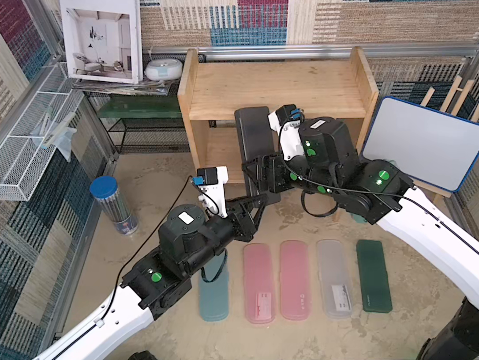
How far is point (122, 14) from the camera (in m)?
0.793
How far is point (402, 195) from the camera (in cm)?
45.8
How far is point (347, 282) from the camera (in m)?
0.903
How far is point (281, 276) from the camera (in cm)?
91.5
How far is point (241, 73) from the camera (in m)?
0.791
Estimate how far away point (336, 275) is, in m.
0.928
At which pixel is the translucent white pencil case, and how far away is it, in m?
(335, 283), 0.896 m
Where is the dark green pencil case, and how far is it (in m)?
(374, 275), 0.917 m
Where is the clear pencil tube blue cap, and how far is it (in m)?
(104, 189), 0.866 m
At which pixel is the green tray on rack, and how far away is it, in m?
(117, 106), 1.010 m
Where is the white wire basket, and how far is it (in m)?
(16, 170), 0.720 m
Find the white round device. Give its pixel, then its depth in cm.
(162, 69), 87.6 cm
